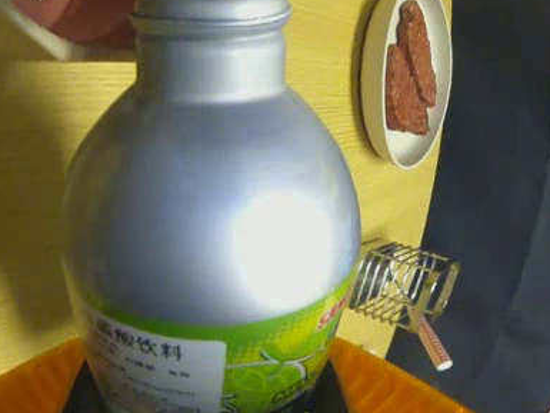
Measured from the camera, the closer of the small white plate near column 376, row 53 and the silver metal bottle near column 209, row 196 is the silver metal bottle.
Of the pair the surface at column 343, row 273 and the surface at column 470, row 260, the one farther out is the surface at column 470, row 260.
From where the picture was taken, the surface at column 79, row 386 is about eleven centimetres away.
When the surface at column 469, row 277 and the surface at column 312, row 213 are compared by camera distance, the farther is the surface at column 469, row 277.
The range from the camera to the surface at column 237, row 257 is eight centimetres.
